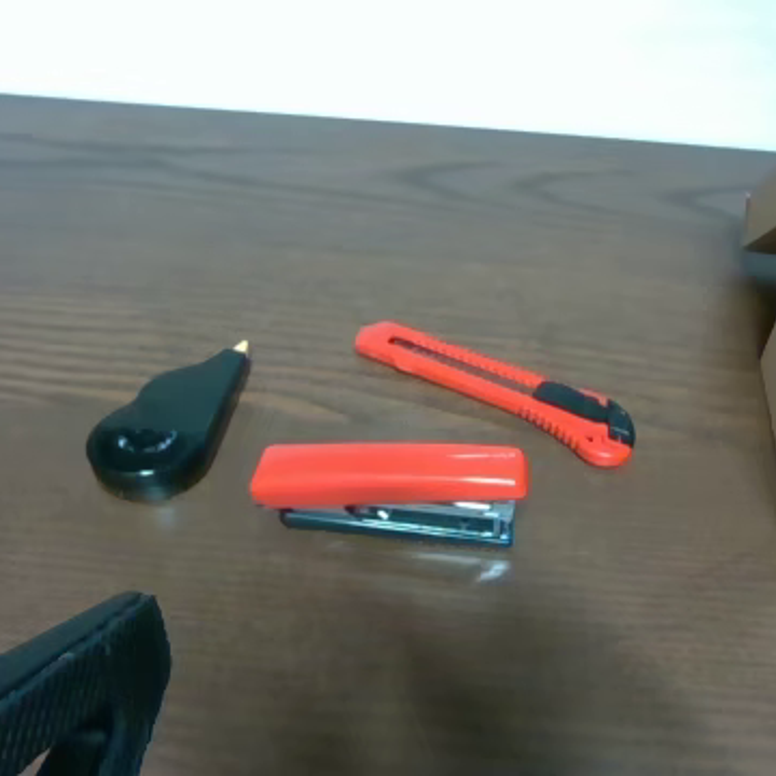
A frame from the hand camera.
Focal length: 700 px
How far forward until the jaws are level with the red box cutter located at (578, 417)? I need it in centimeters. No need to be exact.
Looks like 21 cm.

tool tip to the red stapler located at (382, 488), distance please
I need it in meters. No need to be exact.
Roughly 0.17 m.

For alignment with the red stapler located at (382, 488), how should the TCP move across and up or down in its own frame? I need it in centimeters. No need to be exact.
Go 4 cm left and 7 cm down.

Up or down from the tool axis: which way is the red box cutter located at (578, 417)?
Move down.

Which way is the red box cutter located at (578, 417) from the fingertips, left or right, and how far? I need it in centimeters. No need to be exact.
Approximately 4 cm right.

